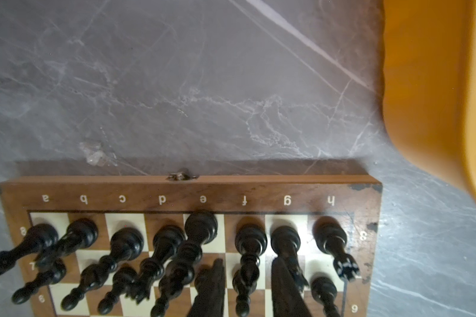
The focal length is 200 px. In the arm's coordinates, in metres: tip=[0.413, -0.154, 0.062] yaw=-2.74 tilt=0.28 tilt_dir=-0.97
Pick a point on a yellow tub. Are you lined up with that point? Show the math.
Yellow tub: pixel (463, 66)
Where the gripper would land: (248, 252)
Offset right in the picture ~ 0.062 m
Offset up in the picture ~ 0.080 m
Picture right, in the arm's axes = (cos(yaw), sin(yaw)) = (cos(-2.74), sin(-2.74)) = (-0.920, -0.391)
Picture up, in the arm's axes = (-sin(yaw), cos(yaw)) = (0.391, -0.920)
Move = offset right * picture right + offset up * picture up = 0.062 * (-0.920, -0.391) + 0.080 * (0.391, -0.920) = (-0.026, -0.098) m
New position = tip + move = (0.413, -0.154) + (-0.026, -0.098) = (0.387, -0.252) m
Length of the move = sqrt((-0.026)**2 + (-0.098)**2) = 0.101 m
Lined up (within 0.02 m)? 0.101 >= 0.02, so no
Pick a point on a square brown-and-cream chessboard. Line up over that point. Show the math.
Square brown-and-cream chessboard: pixel (145, 203)
Where the gripper would land: (248, 252)
Offset right in the picture ~ -0.065 m
Offset up in the picture ~ 0.018 m
Picture right, in the arm's axes = (cos(yaw), sin(yaw)) = (cos(-2.74), sin(-2.74)) = (-0.920, -0.391)
Picture up, in the arm's axes = (-sin(yaw), cos(yaw)) = (0.391, -0.920)
Move = offset right * picture right + offset up * picture up = -0.065 * (-0.920, -0.391) + 0.018 * (0.391, -0.920) = (0.067, 0.009) m
New position = tip + move = (0.413, -0.154) + (0.067, 0.009) = (0.480, -0.145) m
Length of the move = sqrt(0.067**2 + 0.009**2) = 0.068 m
Lined up to begin with (within 0.02 m)? 0.068 >= 0.02, so no
